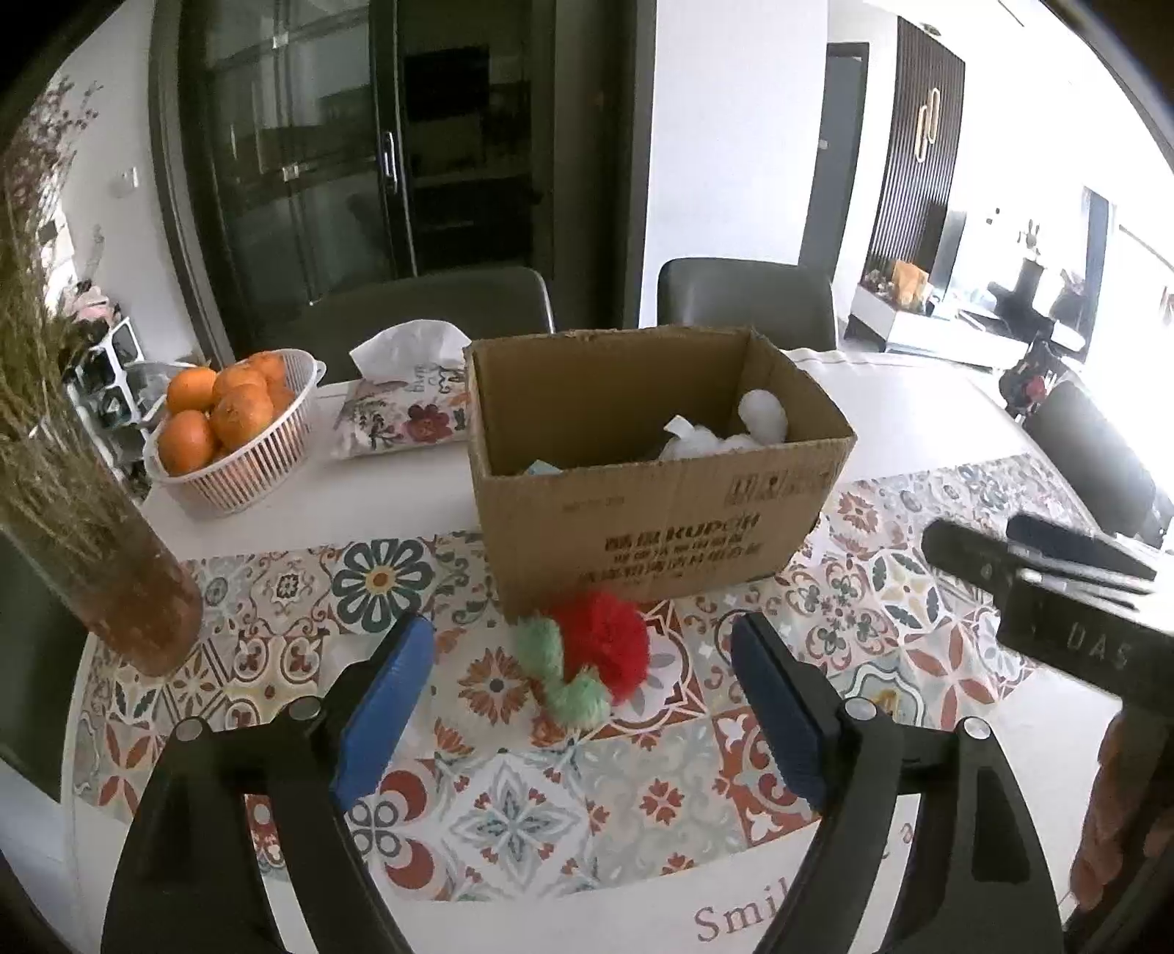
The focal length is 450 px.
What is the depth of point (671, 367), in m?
0.35
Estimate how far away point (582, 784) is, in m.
0.24
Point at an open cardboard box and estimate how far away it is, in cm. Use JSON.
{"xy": [646, 507], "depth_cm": 24.6}
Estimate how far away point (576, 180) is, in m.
1.24
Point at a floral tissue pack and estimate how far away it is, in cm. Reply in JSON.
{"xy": [404, 412], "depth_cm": 42.6}
